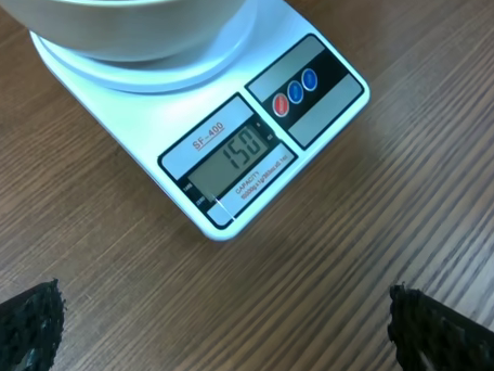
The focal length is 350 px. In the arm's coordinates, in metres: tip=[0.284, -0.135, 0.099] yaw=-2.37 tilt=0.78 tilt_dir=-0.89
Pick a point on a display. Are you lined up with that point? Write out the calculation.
Display: at (244, 150)
Spot straight below the gripper: (212, 299)
Error right in the picture: about 0.015 m
Error up in the picture: about 0.086 m
Picture right, in the arm's axes = (cos(yaw), sin(yaw)) = (cos(-2.37), sin(-2.37)) = (-0.717, -0.697)
Picture up, in the arm's axes = (-sin(yaw), cos(yaw)) = (0.697, -0.717)
Move = error right * picture right + error up * picture up = 0.015 * (-0.717, -0.697) + 0.086 * (0.697, -0.717) = (0.049, -0.072) m
Goal = tip + move = (0.284, -0.135) + (0.049, -0.072) = (0.333, -0.207) m
Length of the move = sqrt(0.049^2 + (-0.072)^2) = 0.087 m
Lined up (within 0.02 m)? 0.087 >= 0.02, so no
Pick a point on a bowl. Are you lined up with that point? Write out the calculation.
Bowl: at (144, 28)
Spot straight below the gripper: (212, 299)
Error right in the picture: about -0.037 m
Error up in the picture: about 0.108 m
Picture right, in the arm's axes = (cos(yaw), sin(yaw)) = (cos(-2.37), sin(-2.37)) = (-0.717, -0.697)
Picture up, in the arm's axes = (-sin(yaw), cos(yaw)) = (0.697, -0.717)
Move = error right * picture right + error up * picture up = -0.037 * (-0.717, -0.697) + 0.108 * (0.697, -0.717) = (0.102, -0.052) m
Goal = tip + move = (0.284, -0.135) + (0.102, -0.052) = (0.386, -0.187) m
Length of the move = sqrt(0.102^2 + (-0.052)^2) = 0.114 m
Lined up (within 0.02 m)? 0.114 >= 0.02, so no
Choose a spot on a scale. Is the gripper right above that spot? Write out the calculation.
Scale: at (224, 114)
Spot straight below the gripper: (212, 299)
Error right in the picture: about 0.002 m
Error up in the picture: about 0.107 m
Picture right, in the arm's axes = (cos(yaw), sin(yaw)) = (cos(-2.37), sin(-2.37)) = (-0.717, -0.697)
Picture up, in the arm's axes = (-sin(yaw), cos(yaw)) = (0.697, -0.717)
Move = error right * picture right + error up * picture up = 0.002 * (-0.717, -0.697) + 0.107 * (0.697, -0.717) = (0.073, -0.078) m
Goal = tip + move = (0.284, -0.135) + (0.073, -0.078) = (0.357, -0.213) m
Length of the move = sqrt(0.073^2 + (-0.078)^2) = 0.107 m
Lined up (within 0.02 m)? 0.107 >= 0.02, so no
